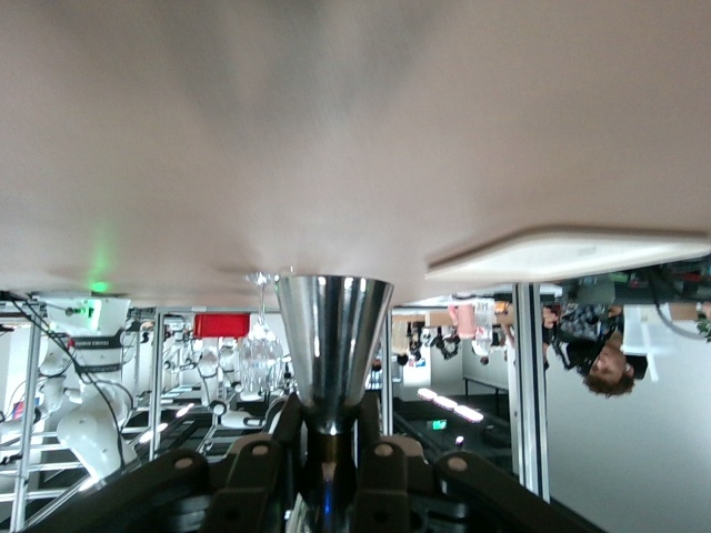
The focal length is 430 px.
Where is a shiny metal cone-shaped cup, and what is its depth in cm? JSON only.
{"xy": [331, 313], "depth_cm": 12.6}
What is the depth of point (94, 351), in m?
1.151
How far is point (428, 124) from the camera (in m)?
0.195
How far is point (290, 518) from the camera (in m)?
0.128
